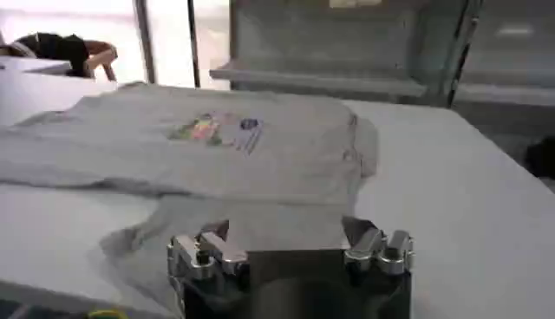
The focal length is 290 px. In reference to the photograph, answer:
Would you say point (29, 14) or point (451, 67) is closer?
point (451, 67)

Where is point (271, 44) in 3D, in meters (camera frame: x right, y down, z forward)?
(-0.043, -0.564, 1.344)

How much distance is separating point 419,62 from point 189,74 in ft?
4.688

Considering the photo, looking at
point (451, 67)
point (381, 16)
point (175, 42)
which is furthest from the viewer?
point (175, 42)

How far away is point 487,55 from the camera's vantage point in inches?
54.04

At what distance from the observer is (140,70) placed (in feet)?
6.710

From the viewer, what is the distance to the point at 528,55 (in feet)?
4.438

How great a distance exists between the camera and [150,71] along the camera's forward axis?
78.86 inches

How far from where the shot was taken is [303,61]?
120.3cm

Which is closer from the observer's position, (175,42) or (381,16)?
(381,16)

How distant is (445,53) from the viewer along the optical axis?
1.004 metres

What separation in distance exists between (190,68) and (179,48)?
0.132 metres

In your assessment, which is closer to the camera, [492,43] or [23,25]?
[492,43]

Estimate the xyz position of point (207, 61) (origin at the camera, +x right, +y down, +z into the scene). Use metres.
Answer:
(-0.337, -0.478, 1.318)

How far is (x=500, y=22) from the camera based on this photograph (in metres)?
1.311

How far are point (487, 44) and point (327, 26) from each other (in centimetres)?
78.3

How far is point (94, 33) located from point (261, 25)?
1.398m

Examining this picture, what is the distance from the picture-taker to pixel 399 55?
1223 millimetres

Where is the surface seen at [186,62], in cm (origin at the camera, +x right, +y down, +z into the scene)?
(-63.5, -68.2, 191.3)

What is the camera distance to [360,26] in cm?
128.3

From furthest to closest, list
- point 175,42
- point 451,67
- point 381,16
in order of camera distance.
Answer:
point 175,42, point 381,16, point 451,67

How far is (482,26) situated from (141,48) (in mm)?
1986

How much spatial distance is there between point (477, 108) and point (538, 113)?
24.1 cm
